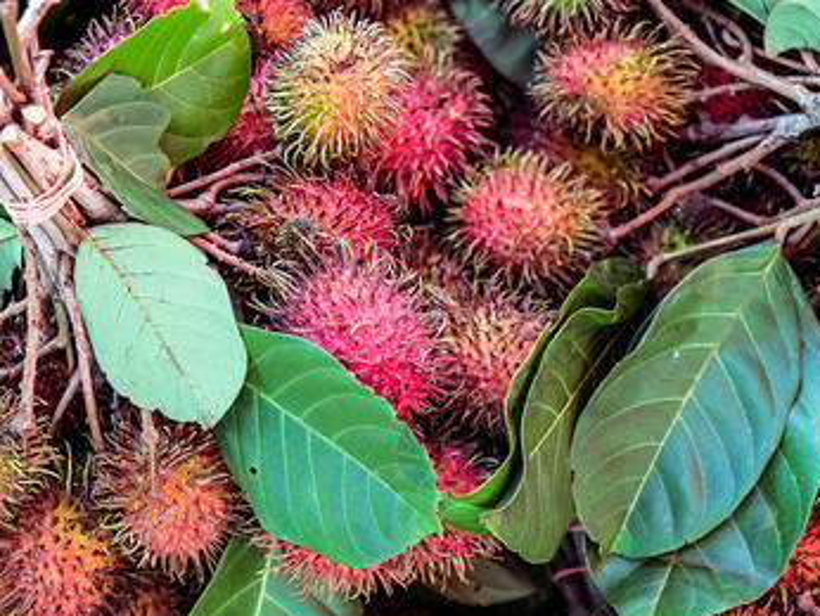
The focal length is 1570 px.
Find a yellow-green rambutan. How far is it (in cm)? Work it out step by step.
Location: (615, 86)
Edge pixels: (532, 86), (690, 88)
Apparent span = sqrt((690 - 532)**2 + (88 - 86)**2) = 158 px
Physical span ~ 5.0 cm
Distance from the camera = focal length * physical span / apparent span = 1570 * 5.0 / 158 = 49.7 cm
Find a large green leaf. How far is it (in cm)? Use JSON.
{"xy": [747, 529], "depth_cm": 45.8}
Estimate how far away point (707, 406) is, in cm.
45.3
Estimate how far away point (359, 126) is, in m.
0.474
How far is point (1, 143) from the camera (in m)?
0.405
